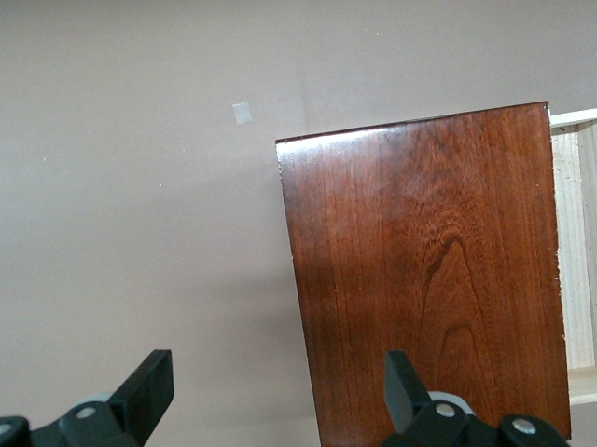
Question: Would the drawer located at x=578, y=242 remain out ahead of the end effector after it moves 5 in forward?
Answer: Yes.

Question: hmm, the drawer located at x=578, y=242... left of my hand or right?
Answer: For the drawer located at x=578, y=242, it's right.

